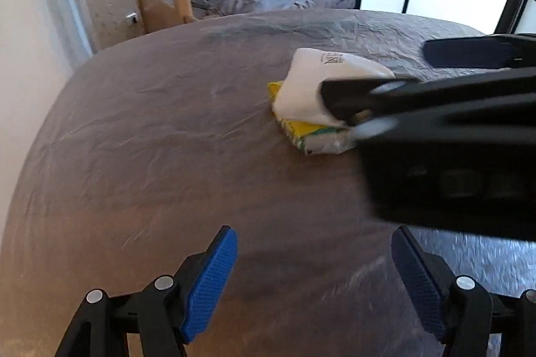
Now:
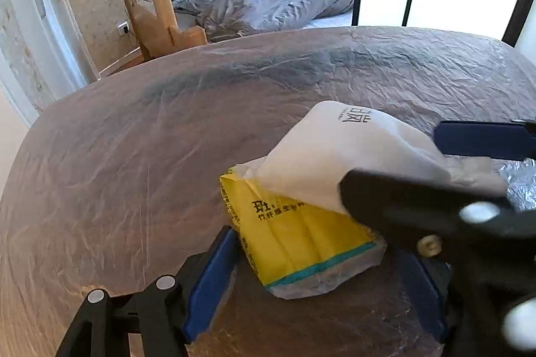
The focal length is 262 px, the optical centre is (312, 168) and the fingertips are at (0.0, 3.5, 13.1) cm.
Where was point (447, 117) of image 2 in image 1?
[421, 62]
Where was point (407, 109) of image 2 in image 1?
[394, 55]
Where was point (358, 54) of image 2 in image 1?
[359, 25]
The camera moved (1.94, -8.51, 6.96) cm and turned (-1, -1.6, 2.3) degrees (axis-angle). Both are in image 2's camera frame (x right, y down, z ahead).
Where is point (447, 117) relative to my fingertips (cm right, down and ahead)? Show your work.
In image 1: (421, 62)
Lens distortion: too large to triangulate
Estimated depth ≈ 17.3 cm
Right of the camera ≈ 10.0 cm
Down from the camera ≈ -3.8 cm
From the fingertips = (right, down, depth) - fingertips = (10.0, -3.8, 17.3) - (0.0, 3.5, 13.1) = (10.0, -7.3, 4.2) cm
Between the fingers? no
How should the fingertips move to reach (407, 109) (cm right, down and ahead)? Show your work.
In image 1: (394, 55)
Lens distortion: too large to triangulate
Estimated depth ≈ 17.6 cm
Right of the camera ≈ 6.9 cm
Down from the camera ≈ -4.3 cm
From the fingertips = (right, down, depth) - fingertips = (6.9, -4.3, 17.6) - (0.0, 3.5, 13.1) = (6.9, -7.8, 4.5) cm
Between the fingers? no
